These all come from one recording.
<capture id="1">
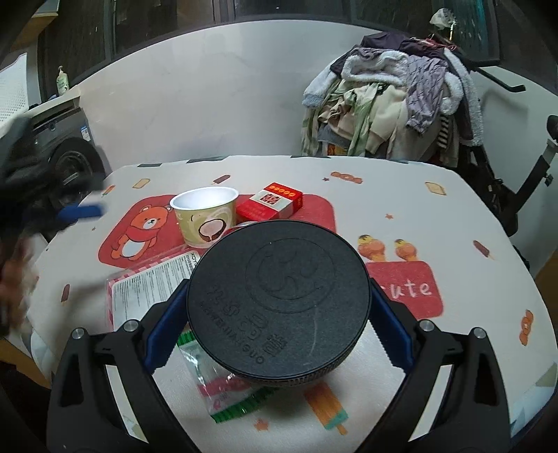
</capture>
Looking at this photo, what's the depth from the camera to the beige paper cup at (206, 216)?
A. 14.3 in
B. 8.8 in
B.
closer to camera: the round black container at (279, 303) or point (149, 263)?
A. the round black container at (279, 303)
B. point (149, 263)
A.
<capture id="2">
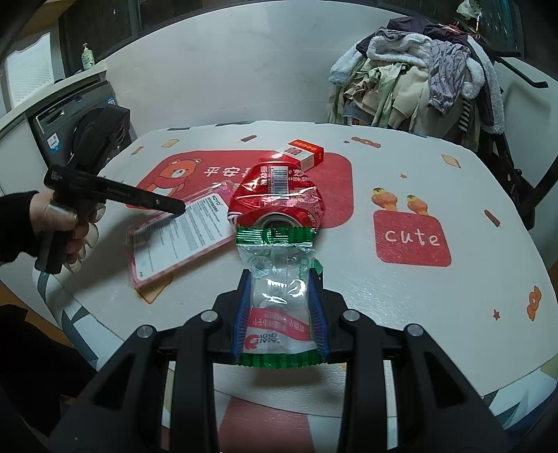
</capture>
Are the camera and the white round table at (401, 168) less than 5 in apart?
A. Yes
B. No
B.
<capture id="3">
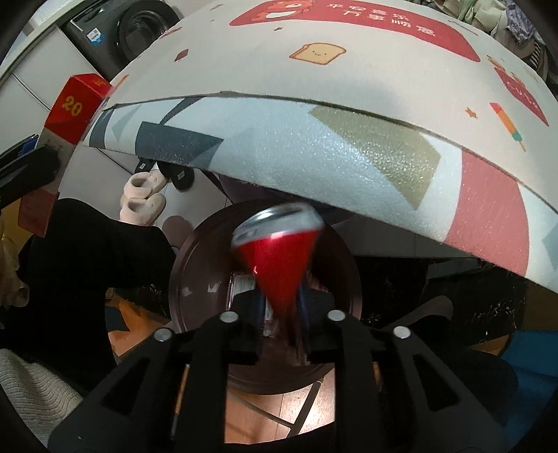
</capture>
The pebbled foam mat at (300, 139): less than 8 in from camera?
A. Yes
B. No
A.
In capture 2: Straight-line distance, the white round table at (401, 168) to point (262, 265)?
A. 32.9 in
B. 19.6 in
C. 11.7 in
C.
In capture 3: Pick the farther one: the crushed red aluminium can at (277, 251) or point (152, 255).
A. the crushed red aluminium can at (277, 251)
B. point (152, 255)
B.
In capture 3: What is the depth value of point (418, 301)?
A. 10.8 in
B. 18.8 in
B.
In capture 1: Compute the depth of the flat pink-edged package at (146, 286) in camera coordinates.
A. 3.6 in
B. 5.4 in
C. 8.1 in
C.
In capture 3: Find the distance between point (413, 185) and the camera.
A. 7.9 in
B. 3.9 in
B.
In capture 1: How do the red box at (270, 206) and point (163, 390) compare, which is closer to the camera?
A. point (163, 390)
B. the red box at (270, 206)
A.
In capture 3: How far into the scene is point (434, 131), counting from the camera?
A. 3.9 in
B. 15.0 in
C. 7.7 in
A.
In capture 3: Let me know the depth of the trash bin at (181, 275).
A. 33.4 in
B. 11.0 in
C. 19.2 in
B.
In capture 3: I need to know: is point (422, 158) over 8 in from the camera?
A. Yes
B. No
B.
